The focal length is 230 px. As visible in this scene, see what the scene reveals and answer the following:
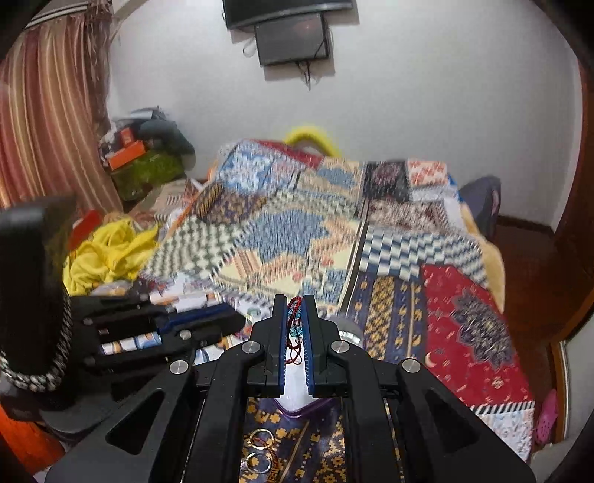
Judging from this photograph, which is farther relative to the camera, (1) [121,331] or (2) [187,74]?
(2) [187,74]

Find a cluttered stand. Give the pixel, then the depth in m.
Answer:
(145, 159), 1.283 m

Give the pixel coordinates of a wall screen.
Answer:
(293, 37)

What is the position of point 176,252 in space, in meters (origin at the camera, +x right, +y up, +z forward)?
(-0.222, -0.013, 0.414)

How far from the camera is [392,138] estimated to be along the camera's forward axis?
1.130 m

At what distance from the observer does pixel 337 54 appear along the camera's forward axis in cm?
90.3

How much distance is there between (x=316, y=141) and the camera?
49.83 inches

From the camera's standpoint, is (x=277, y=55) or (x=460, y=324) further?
(x=277, y=55)

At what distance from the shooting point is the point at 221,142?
1472mm

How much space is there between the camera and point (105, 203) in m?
1.376

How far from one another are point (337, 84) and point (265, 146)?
77.0 centimetres

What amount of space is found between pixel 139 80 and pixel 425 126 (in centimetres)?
213.6

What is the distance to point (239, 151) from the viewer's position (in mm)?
628

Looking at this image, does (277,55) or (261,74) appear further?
(261,74)

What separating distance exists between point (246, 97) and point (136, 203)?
112.1cm

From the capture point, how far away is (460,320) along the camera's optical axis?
189mm

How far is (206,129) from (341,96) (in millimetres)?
954

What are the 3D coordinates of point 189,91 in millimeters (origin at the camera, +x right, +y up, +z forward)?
(-712, 1094, 1247)

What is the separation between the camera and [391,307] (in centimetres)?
22.4
